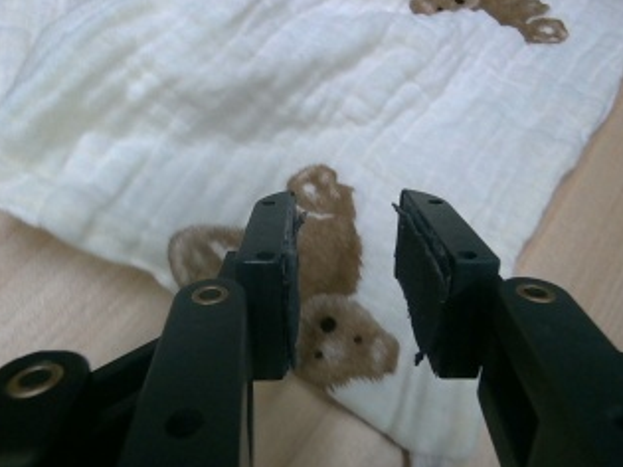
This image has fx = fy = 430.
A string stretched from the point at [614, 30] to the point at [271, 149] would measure 18.8 centimetres.
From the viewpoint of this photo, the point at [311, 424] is 12.4 centimetres away.
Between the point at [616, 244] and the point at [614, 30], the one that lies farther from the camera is the point at [614, 30].
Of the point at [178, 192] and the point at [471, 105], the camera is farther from the point at [471, 105].
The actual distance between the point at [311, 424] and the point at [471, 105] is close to 13.8 centimetres.
